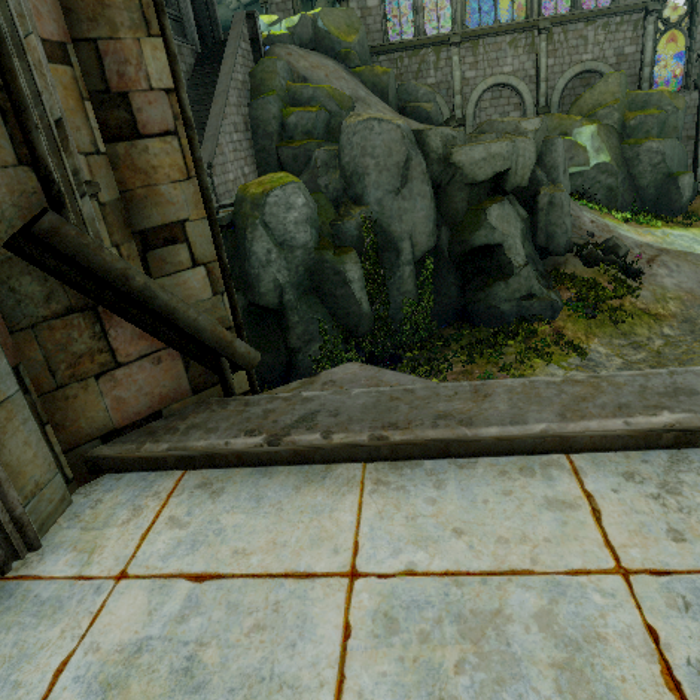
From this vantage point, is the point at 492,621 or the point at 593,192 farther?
the point at 593,192

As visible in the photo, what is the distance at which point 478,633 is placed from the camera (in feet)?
7.14

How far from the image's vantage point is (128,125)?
15.3 feet

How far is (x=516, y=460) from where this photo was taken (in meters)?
3.10

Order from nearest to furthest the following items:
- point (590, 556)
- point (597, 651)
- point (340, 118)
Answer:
point (597, 651) → point (590, 556) → point (340, 118)

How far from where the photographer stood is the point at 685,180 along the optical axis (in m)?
24.4

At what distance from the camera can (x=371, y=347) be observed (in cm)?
1718

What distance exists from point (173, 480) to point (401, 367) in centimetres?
1360

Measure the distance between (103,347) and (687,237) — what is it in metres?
27.3

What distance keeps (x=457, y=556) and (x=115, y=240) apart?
4202 mm

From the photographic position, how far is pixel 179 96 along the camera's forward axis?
4829mm

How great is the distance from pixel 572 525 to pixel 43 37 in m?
5.33

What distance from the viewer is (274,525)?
9.55 feet

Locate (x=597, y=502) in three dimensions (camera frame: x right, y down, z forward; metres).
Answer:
(1.39, 0.84, 2.71)

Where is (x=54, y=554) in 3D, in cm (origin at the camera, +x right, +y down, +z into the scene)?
(-176, 121, 296)

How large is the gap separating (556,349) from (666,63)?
81.9ft

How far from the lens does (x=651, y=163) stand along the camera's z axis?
24.4 m

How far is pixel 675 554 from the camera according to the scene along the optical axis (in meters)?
2.37

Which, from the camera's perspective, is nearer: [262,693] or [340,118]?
[262,693]

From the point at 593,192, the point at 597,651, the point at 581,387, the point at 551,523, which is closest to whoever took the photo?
the point at 597,651

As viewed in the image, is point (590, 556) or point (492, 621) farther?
point (590, 556)

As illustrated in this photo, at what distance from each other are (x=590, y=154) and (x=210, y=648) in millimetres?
28165

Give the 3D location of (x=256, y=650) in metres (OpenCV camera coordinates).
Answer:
(-0.42, 1.35, 2.26)
